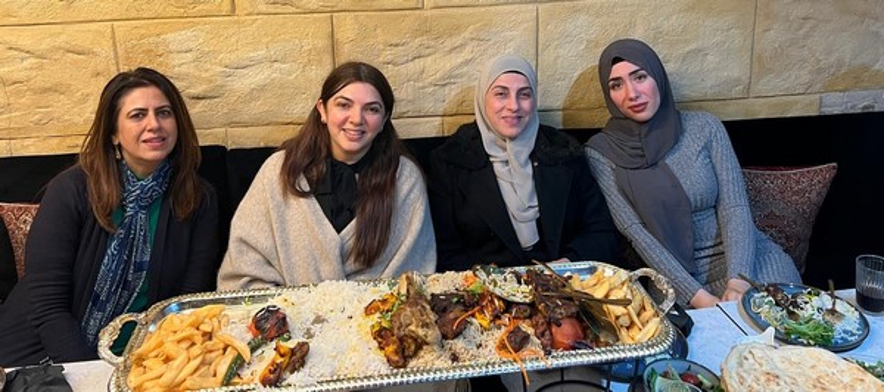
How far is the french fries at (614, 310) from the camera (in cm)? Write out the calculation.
Edge pixels: (597, 268), (647, 340)
Actual span ≈ 20.4 cm
Span in the image = √((647 − 597)² + (340 − 268)²) = 88 px
Focal length ≈ 660 px
Depth = focal length × actual span / span in the image = 660 × 20.4 / 88 = 153.0 cm
